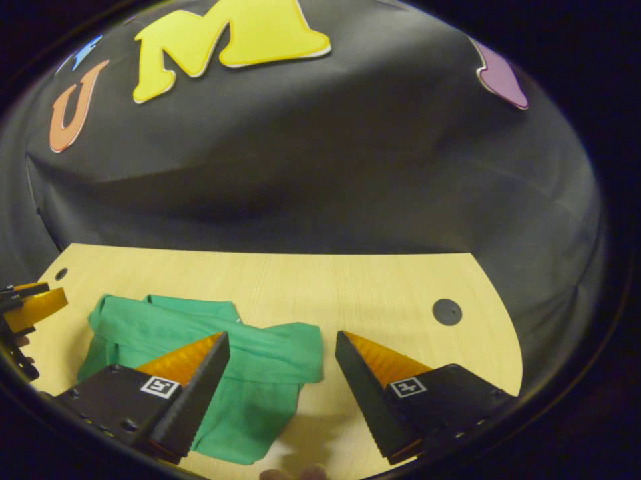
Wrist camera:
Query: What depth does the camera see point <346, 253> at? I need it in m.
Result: 0.392m
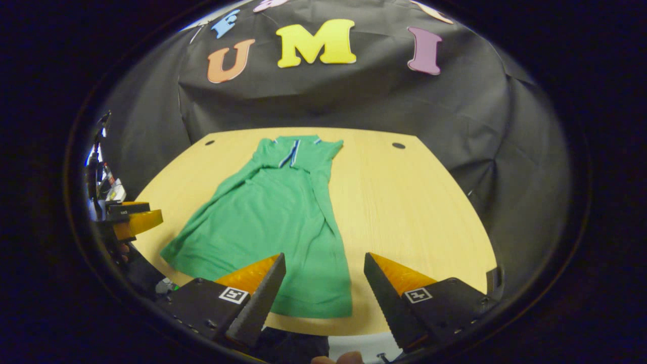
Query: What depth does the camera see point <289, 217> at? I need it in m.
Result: 0.301m
